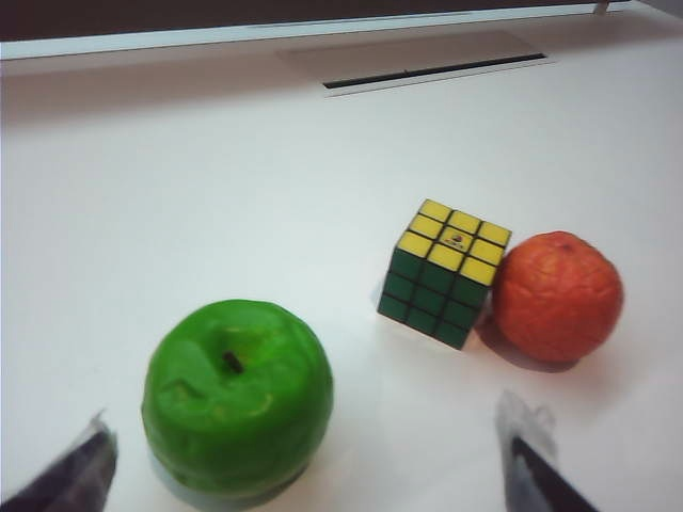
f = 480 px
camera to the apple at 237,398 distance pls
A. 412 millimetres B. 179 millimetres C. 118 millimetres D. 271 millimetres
B.
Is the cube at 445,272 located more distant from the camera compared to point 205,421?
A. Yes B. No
A.
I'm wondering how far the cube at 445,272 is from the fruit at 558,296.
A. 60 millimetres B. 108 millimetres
A.
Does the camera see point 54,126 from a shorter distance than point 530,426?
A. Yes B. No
B.
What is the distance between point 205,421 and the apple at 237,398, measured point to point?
13 millimetres
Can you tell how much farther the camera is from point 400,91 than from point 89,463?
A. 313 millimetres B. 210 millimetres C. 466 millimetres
C.
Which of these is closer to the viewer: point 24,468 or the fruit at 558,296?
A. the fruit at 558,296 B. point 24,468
B.
